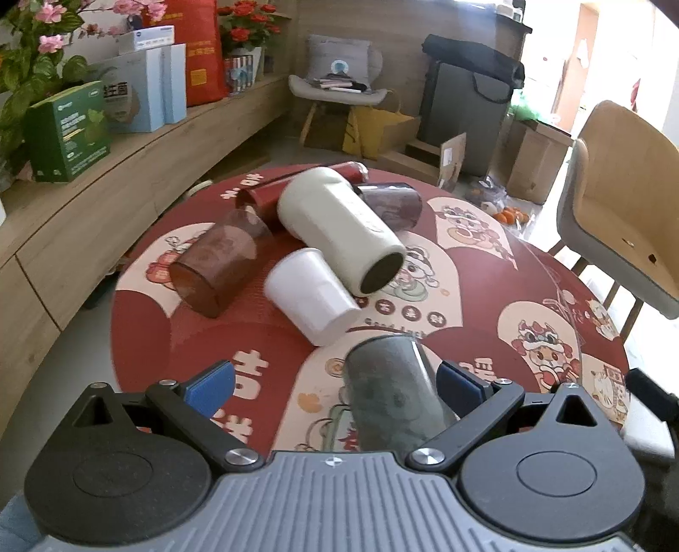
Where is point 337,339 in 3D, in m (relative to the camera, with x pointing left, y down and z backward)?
(-0.003, 0.045, -0.279)

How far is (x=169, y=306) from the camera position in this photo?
28.8 centimetres

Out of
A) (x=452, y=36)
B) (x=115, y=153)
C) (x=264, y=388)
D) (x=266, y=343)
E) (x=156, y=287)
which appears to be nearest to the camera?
(x=264, y=388)

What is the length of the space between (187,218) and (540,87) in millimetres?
4166

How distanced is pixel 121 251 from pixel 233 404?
671mm

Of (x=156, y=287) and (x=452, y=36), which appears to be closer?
(x=156, y=287)

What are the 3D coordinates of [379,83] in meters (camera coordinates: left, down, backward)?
(-0.262, -1.189, -1.559)

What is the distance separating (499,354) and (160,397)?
0.309m

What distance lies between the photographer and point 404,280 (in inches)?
13.99

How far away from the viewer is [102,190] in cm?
54.1

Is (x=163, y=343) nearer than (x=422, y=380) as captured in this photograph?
No

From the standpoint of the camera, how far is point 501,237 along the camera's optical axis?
46.2 centimetres

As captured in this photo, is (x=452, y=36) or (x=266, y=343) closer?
(x=266, y=343)

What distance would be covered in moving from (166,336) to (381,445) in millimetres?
211

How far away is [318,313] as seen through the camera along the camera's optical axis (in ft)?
0.820

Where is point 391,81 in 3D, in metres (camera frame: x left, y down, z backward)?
(-0.329, -1.198, -1.535)

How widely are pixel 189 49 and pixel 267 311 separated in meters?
0.976

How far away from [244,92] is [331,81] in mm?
431

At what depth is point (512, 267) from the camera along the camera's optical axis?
0.407m

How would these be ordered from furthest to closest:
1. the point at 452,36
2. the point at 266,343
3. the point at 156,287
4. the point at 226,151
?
the point at 452,36 → the point at 226,151 → the point at 156,287 → the point at 266,343

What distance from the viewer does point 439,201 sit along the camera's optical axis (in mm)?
518

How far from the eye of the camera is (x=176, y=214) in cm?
40.8

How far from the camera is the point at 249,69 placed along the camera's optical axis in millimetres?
1017
